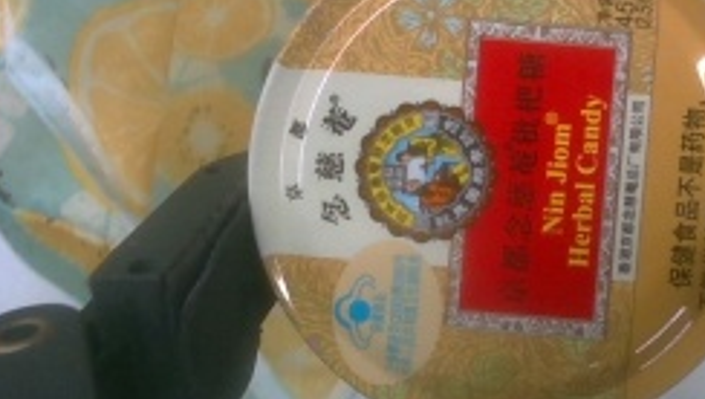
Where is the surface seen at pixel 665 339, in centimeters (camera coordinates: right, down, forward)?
(3.8, 1.7, 7.3)

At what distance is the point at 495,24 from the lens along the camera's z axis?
6.9 cm

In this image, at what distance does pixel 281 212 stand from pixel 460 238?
2.1 centimetres

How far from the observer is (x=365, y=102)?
0.235 ft

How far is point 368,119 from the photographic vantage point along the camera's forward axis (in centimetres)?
7.2

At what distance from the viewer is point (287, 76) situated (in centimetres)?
7.3

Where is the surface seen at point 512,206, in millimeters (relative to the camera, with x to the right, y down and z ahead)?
(19, 1, 72)

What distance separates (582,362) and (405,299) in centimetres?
2.3

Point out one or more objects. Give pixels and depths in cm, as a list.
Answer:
- red label [515,177]: 7.1 cm

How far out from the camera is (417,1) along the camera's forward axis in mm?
70

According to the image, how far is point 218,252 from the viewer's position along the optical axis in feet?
0.24

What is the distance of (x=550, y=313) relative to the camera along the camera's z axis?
0.242 feet

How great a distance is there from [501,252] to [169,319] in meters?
0.04

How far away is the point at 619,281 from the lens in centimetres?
7.2
